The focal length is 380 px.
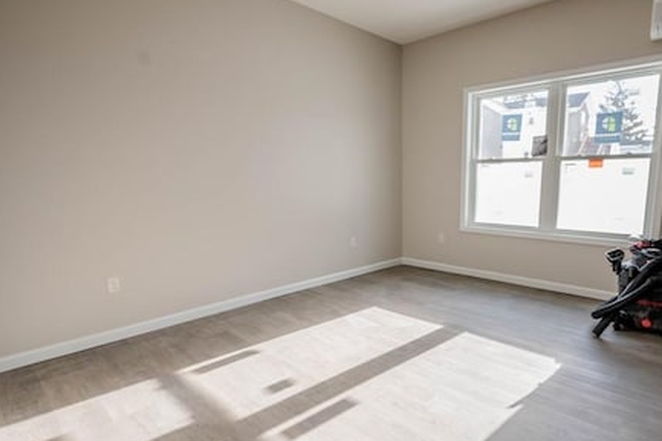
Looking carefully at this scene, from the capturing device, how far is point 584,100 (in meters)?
3.47

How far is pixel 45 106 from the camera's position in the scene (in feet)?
9.02

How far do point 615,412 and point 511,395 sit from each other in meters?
0.52

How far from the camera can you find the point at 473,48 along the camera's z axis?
4.24m

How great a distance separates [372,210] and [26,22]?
3442 millimetres

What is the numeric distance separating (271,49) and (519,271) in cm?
347

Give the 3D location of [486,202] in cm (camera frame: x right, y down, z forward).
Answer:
(192, -21, 437)

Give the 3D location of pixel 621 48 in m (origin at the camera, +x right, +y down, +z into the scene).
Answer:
(2.63, -1.55, 3.14)

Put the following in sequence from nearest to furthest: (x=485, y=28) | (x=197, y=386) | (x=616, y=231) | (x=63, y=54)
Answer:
1. (x=197, y=386)
2. (x=63, y=54)
3. (x=616, y=231)
4. (x=485, y=28)

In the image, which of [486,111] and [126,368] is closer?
[126,368]

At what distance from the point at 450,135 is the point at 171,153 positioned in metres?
3.10

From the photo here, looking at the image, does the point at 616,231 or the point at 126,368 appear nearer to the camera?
the point at 126,368

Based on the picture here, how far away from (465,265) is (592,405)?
2753 mm

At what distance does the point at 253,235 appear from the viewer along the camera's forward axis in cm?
380

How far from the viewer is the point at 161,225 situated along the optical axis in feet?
10.7

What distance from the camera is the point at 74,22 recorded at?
111 inches

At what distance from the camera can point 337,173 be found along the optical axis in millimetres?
4455

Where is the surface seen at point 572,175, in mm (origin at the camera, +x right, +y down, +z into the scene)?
(2499, -461, 3595)

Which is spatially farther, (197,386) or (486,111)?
(486,111)

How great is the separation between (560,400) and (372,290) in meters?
2.34

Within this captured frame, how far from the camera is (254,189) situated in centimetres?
378

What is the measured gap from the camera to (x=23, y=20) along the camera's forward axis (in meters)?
2.66

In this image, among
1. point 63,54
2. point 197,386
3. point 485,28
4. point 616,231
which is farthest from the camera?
point 485,28
